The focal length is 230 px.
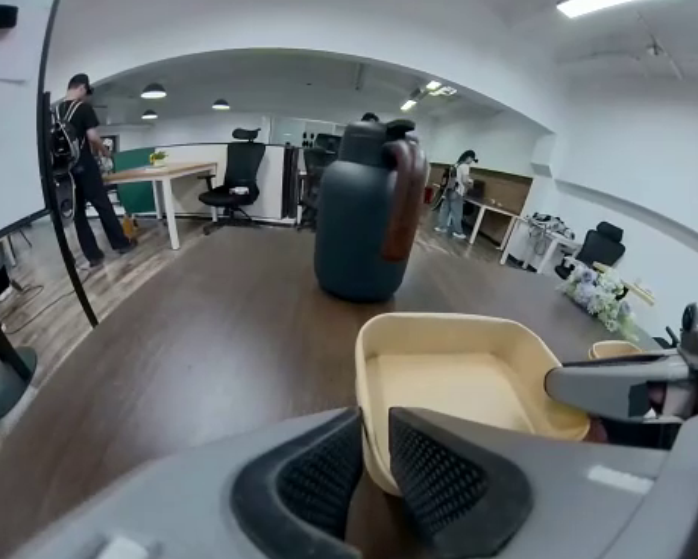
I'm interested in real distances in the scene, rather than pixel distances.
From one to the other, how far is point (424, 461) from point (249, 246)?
439 mm

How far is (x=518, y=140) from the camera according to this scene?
326.4 centimetres

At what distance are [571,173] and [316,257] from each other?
151.44 inches

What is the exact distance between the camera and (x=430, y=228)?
162.56 inches

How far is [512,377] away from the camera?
150 millimetres

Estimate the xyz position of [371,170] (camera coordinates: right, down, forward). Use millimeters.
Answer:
(22, -115, 232)

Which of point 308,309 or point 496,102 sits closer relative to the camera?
point 308,309

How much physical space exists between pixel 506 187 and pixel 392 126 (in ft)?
15.98

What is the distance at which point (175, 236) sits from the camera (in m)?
2.00

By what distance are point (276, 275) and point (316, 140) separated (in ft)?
7.48

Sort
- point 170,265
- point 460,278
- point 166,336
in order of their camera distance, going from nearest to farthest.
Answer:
point 166,336, point 170,265, point 460,278

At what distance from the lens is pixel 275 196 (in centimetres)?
278.4

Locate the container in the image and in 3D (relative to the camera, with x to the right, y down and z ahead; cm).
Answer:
[459, 375], at (8.2, 7.2, 15.2)

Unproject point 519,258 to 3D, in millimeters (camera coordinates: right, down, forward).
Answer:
(2734, -382, 3135)

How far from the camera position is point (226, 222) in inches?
111.18

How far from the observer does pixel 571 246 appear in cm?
203.2

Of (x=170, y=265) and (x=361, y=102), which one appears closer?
(x=170, y=265)

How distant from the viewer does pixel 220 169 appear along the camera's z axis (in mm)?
2545
